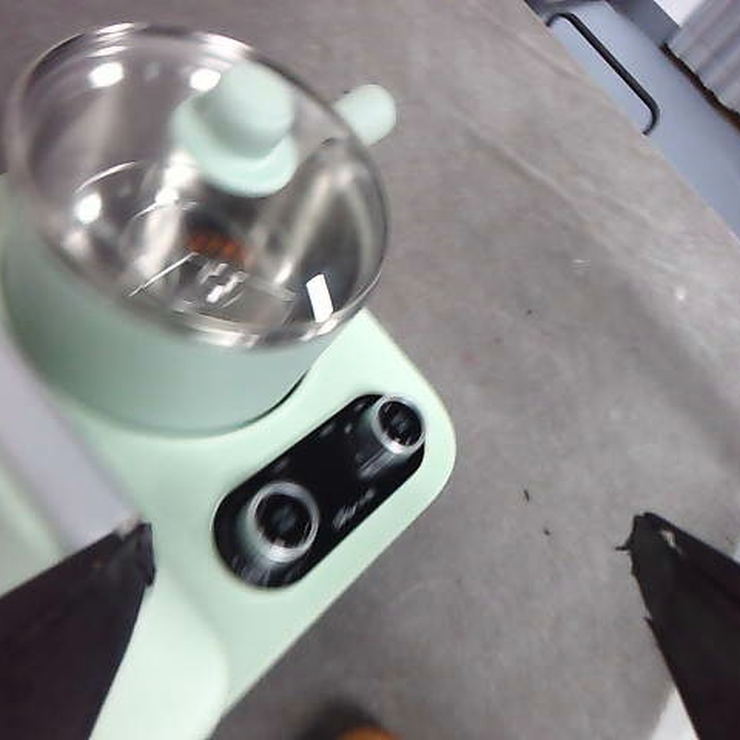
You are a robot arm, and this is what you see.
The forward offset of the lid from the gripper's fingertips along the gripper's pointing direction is 20 cm.
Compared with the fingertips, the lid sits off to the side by 10 cm left.
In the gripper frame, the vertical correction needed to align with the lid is 4 cm up.
